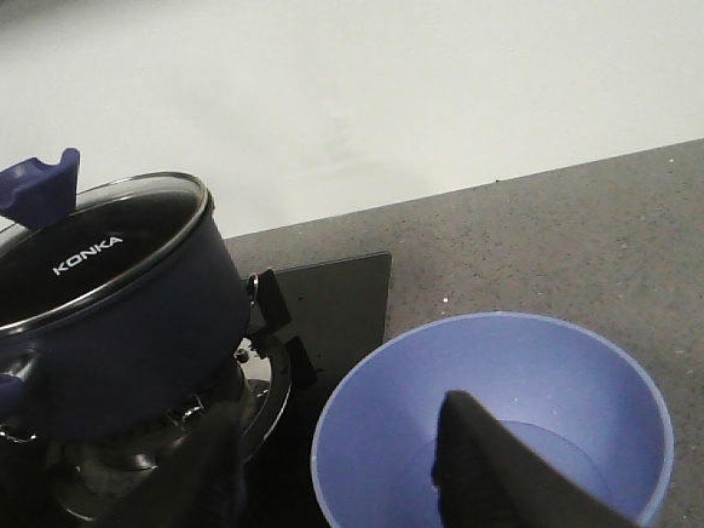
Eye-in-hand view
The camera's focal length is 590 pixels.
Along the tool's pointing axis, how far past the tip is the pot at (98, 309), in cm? 17.0
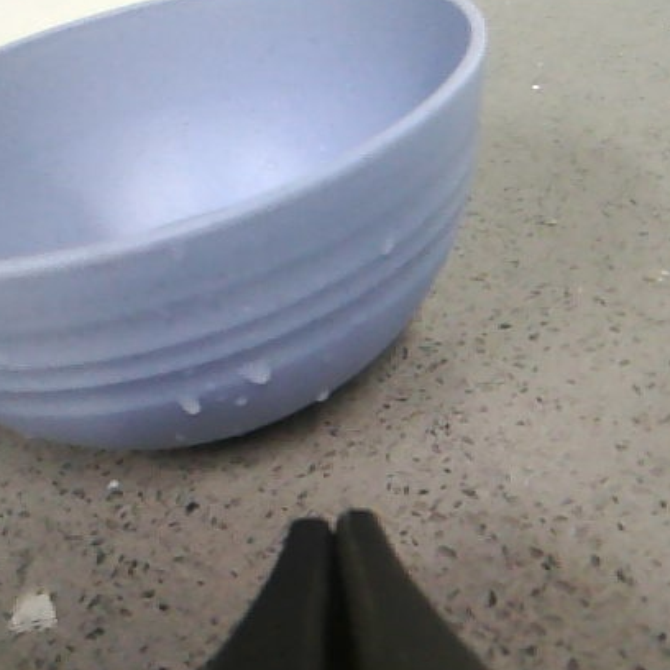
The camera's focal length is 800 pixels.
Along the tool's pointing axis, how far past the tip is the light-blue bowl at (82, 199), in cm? 14.5
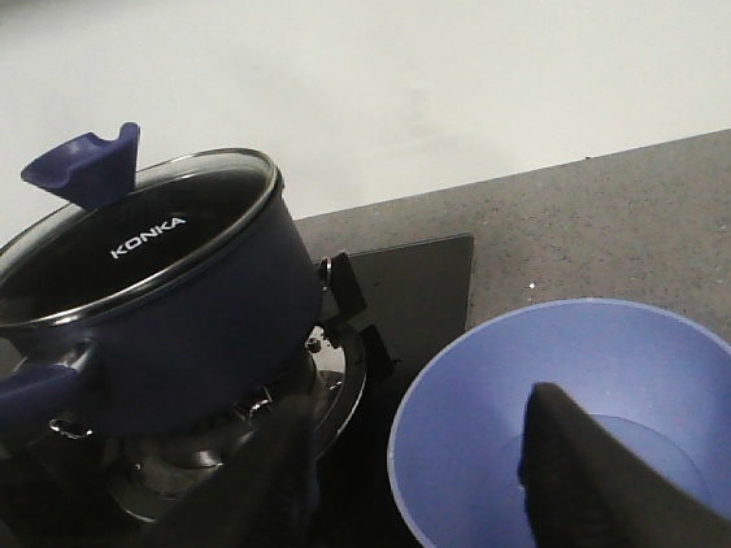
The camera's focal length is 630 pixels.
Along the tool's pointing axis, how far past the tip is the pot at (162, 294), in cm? 17.1
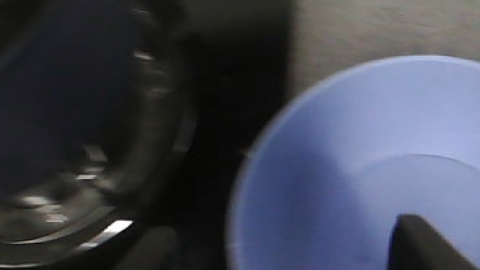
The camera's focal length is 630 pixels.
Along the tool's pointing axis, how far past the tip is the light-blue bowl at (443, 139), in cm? 19.2
